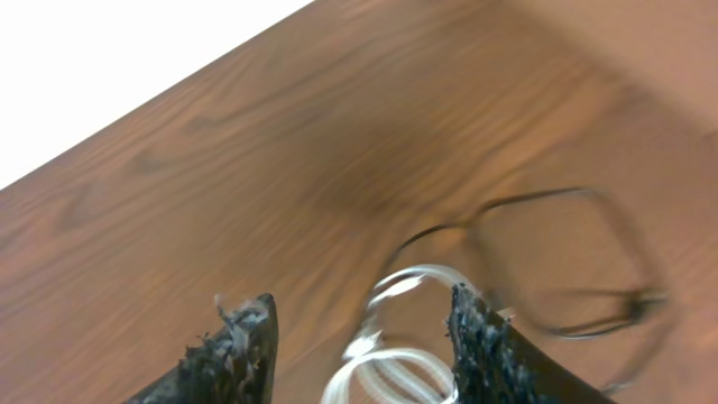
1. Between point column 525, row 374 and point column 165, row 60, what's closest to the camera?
point column 525, row 374
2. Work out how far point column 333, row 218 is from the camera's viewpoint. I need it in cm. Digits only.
34.6
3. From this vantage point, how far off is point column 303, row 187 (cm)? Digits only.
36.3
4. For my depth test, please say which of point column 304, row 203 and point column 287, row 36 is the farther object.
point column 287, row 36
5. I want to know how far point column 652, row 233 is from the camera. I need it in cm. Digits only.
30.2
